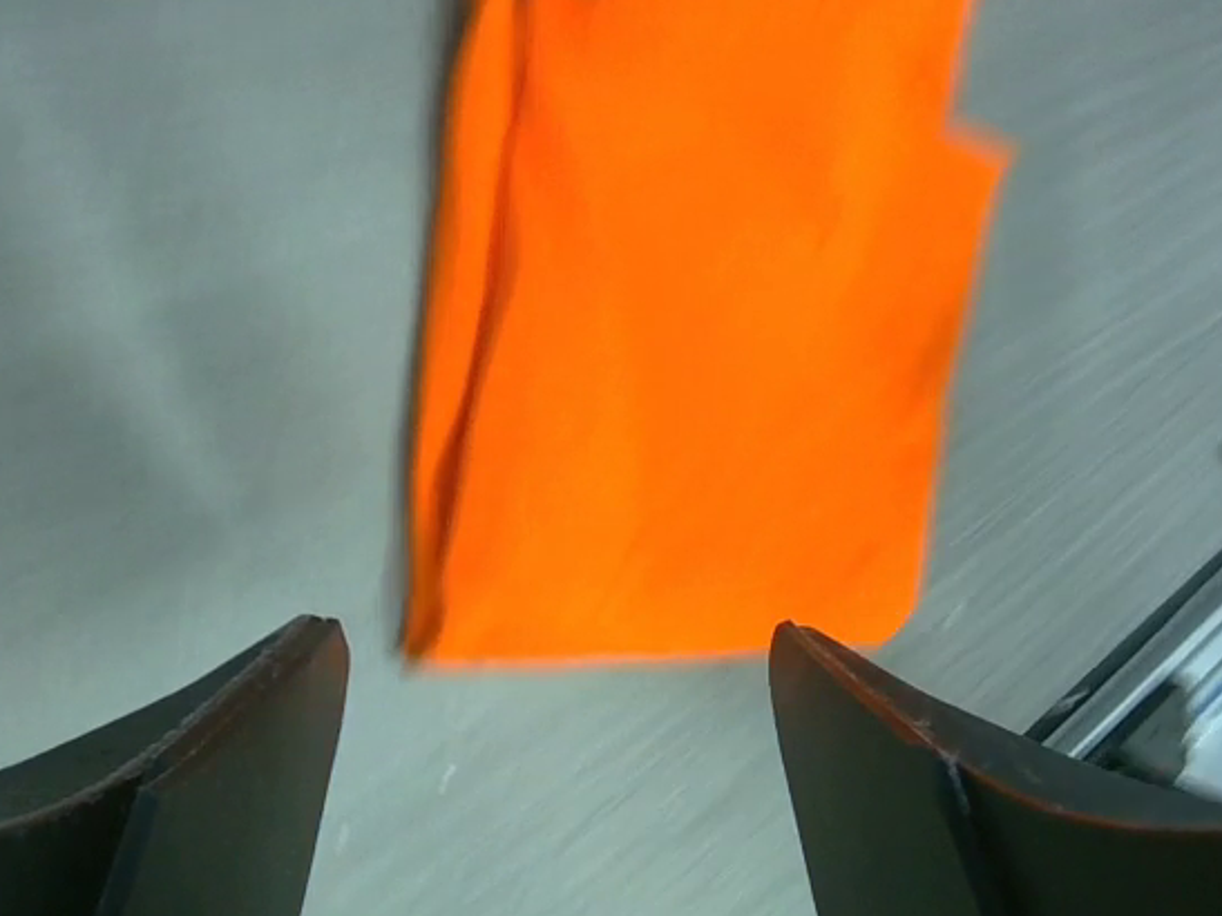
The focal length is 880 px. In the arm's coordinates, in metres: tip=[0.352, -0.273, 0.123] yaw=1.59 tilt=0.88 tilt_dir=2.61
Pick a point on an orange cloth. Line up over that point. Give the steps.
Orange cloth: pixel (715, 206)
Spot straight below the gripper: (355, 545)
Offset right in the picture ≈ 0.110 m
Offset up in the picture ≈ 0.095 m
Picture right, in the arm's axes = (cos(yaw), sin(yaw)) = (cos(1.59), sin(1.59)) = (-0.019, 1.000)
Picture up, in the arm's axes = (-sin(yaw), cos(yaw)) = (-1.000, -0.019)
Move = offset right · picture right + offset up · picture up = 0.110 · (-0.019, 1.000) + 0.095 · (-1.000, -0.019) = (-0.097, 0.108) m
New position = tip + move = (0.352, -0.273) + (-0.097, 0.108) = (0.255, -0.165) m
Distance to move = √((-0.097)² + 0.108²) = 0.145 m
Lined up to begin with (within 0.02 m)? 0.145 ≥ 0.02, so no
